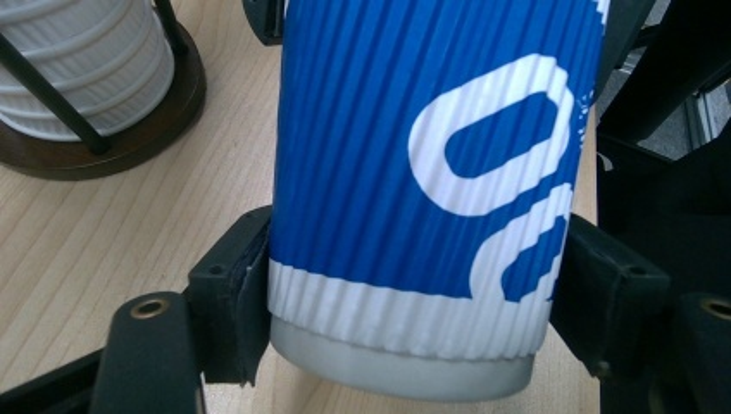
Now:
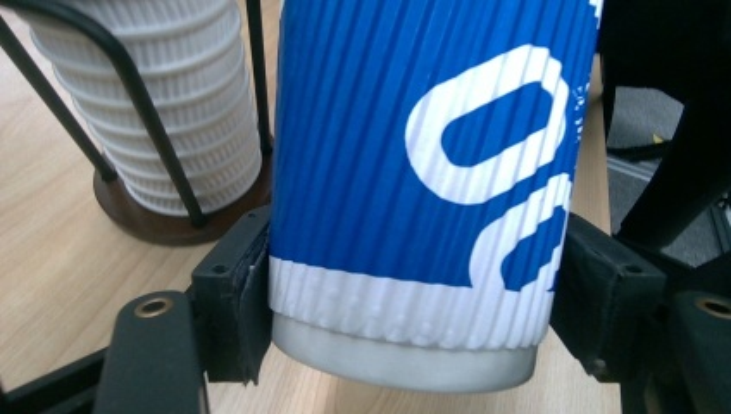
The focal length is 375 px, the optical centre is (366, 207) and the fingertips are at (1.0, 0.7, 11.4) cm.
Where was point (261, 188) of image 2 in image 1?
[177, 99]
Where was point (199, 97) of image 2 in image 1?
out of view
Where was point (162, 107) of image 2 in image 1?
out of view
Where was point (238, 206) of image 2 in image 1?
[150, 123]
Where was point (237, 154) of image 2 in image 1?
[134, 52]
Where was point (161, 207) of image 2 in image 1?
[43, 132]
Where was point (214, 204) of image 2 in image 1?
[115, 122]
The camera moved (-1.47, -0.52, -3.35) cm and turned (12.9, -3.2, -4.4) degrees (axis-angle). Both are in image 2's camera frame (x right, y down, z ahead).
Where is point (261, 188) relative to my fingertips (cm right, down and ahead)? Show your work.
Match in image 1: (177, 99)
Lens distortion: small
Without the rotation = (177, 99) rotated by (-12.9, 3.2, 4.4) degrees = (215, 175)
Shift in x = 215 - 261 = -46 px
Pixels from centre = 215 - 366 = -151 px
Depth = (focal length * move right - pixels from centre * move ahead) / shift = (375 * (-1.47) - (-151) * (-3.35)) / (-46) = (-551.25 - 505.85) / (-46) = -1057.1 / (-46) = 23.0 cm
Right of the camera = (x - centre x) * depth / focal length = (261 - 366) * 23.0 / 375 = -6.4 cm
Down from the camera = (y - centre y) * depth / focal length = (188 - 207) * 23.0 / 375 = -1.2 cm
From the fingertips = (right, down, depth) - fingertips = (-6.4, -1.2, 23.0) - (1.0, 0.7, 11.4) = (-7.4, -1.9, 11.6) cm
Between the fingers? no
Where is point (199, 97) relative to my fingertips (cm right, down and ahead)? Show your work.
Match in image 1: out of view, so can't triangulate
Depth by eye ≈ 15.5 cm
Right of the camera = (x - centre x) * depth / focal length = (199 - 366) * 15.5 / 375 = -6.9 cm
Down from the camera = (y - centre y) * depth / focal length = (97 - 207) * 15.5 / 375 = -4.5 cm
From the fingertips = (right, down, depth) - fingertips = (-6.9, -4.5, 15.5) - (1.0, 0.7, 11.4) = (-7.9, -5.2, 4.1) cm
Between the fingers? no
